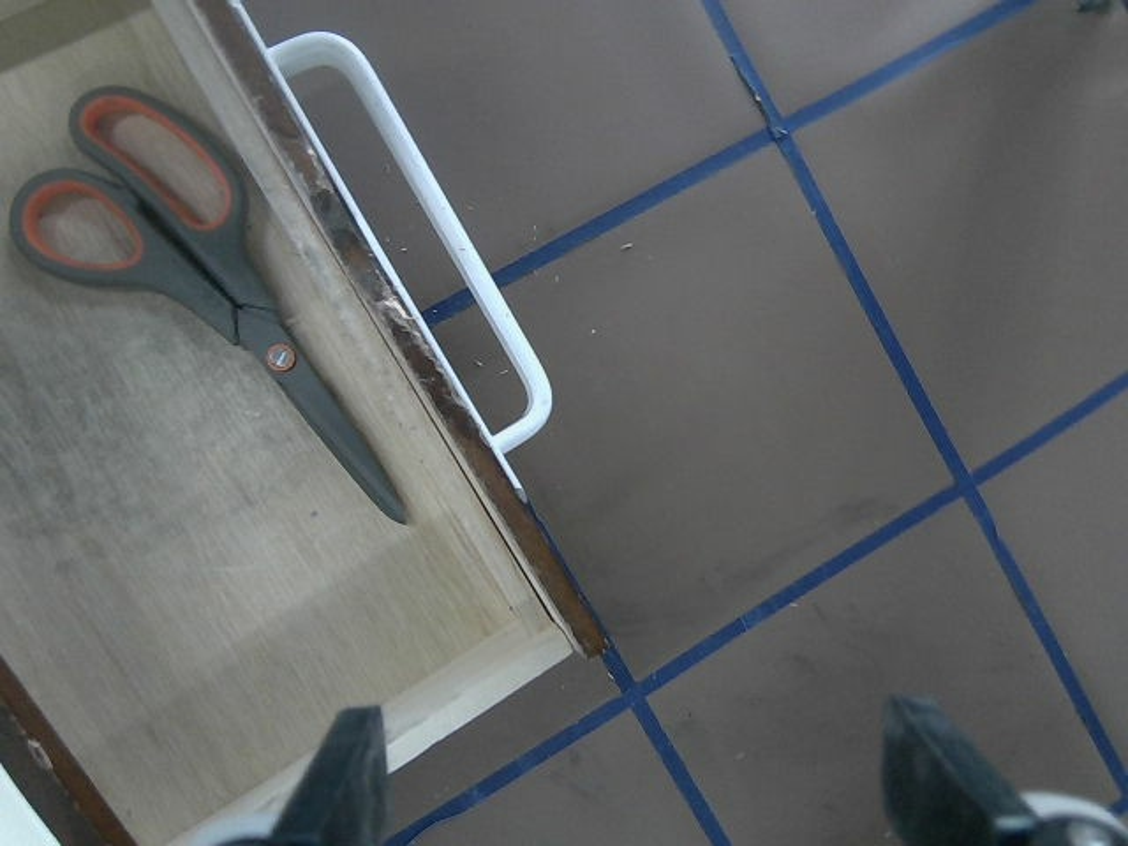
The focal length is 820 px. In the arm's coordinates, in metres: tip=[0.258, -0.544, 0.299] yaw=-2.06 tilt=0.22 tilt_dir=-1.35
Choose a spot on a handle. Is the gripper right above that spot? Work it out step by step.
Handle: pixel (307, 51)
Where the gripper would land: (549, 610)
Error right in the picture ≈ -0.079 m
Error up in the picture ≈ 0.197 m
Picture right, in the arm's axes = (cos(yaw), sin(yaw)) = (cos(-2.06), sin(-2.06)) = (-0.470, -0.883)
Picture up, in the arm's axes = (-sin(yaw), cos(yaw)) = (0.883, -0.470)
Move = error right × picture right + error up × picture up = -0.079 × (-0.470, -0.883) + 0.197 × (0.883, -0.470) = (0.211, -0.023) m
Goal = tip + move = (0.258, -0.544) + (0.211, -0.023) = (0.469, -0.567) m
Distance to move = √(0.211² + (-0.023)²) = 0.212 m
Lined up (within 0.02 m)? 0.212 ≥ 0.02, so no
